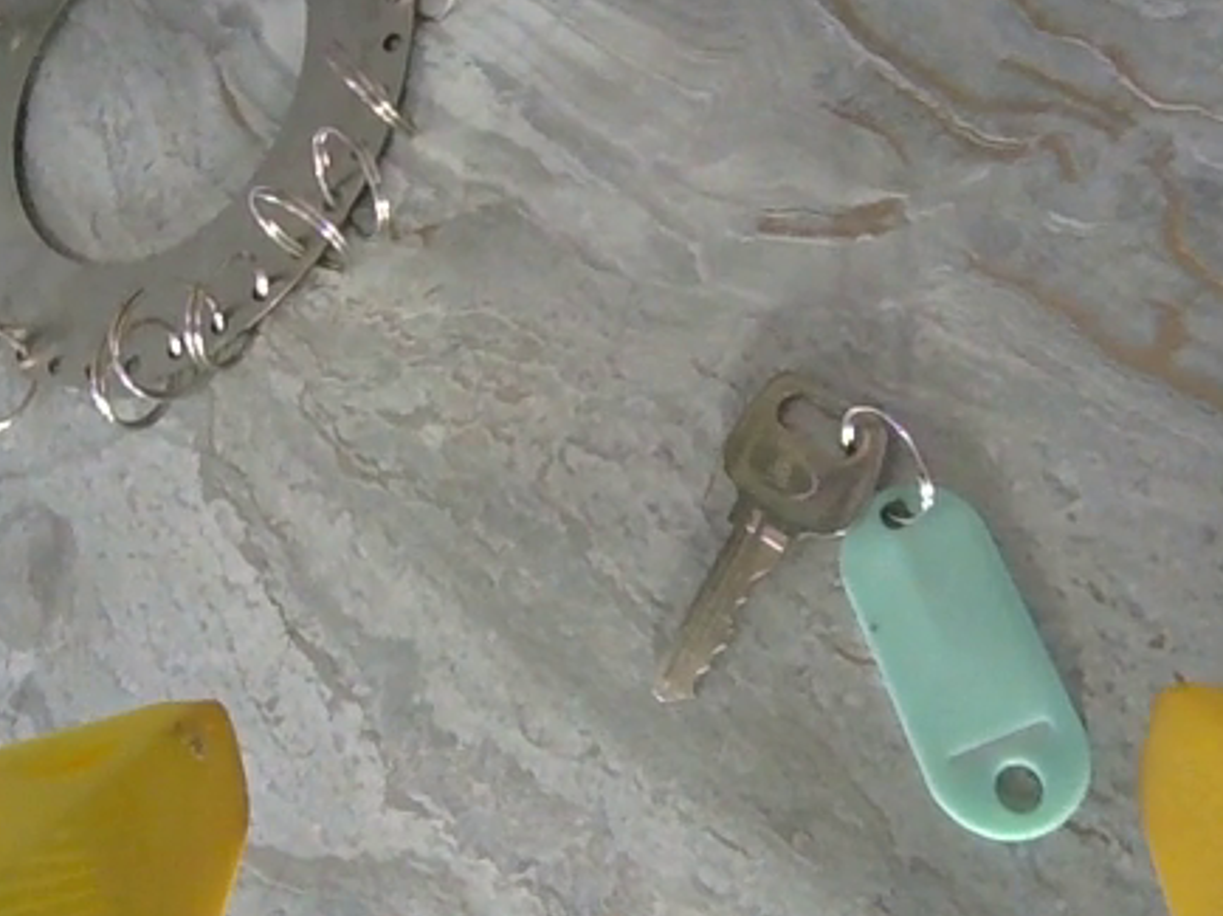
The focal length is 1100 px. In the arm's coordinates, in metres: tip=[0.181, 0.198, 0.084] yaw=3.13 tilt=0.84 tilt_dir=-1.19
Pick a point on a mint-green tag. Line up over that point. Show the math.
Mint-green tag: pixel (956, 672)
Where the gripper would land: (885, 725)
Error right in the picture ≈ 0.011 m
Error up in the picture ≈ 0.007 m
Picture right, in the arm's axes = (cos(yaw), sin(yaw)) = (cos(3.13), sin(3.13)) = (-1.000, 0.012)
Picture up, in the arm's axes = (-sin(yaw), cos(yaw)) = (-0.012, -1.000)
Move = error right * picture right + error up * picture up = 0.011 * (-1.000, 0.012) + 0.007 * (-0.012, -1.000) = (-0.011, -0.007) m
Goal = tip + move = (0.181, 0.198) + (-0.011, -0.007) = (0.170, 0.191) m
Distance to move = sqrt((-0.011)^2 + (-0.007)^2) = 0.013 m
Lined up before moving (within 0.02 m)? 0.013 < 0.02, so yes
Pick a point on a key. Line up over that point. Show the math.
Key: pixel (745, 531)
Where the gripper would land: (885, 725)
Error right in the picture ≈ -0.019 m
Error up in the picture ≈ 0.028 m
Picture right, in the arm's axes = (cos(yaw), sin(yaw)) = (cos(3.13), sin(3.13)) = (-1.000, 0.012)
Picture up, in the arm's axes = (-sin(yaw), cos(yaw)) = (-0.012, -1.000)
Move = error right * picture right + error up * picture up = -0.019 * (-1.000, 0.012) + 0.028 * (-0.012, -1.000) = (0.019, -0.028) m
Goal = tip + move = (0.181, 0.198) + (0.019, -0.028) = (0.200, 0.170) m
Distance to move = sqrt(0.019^2 + (-0.028)^2) = 0.034 m
Lined up before moving (within 0.02 m)? 0.034 >= 0.02, so no
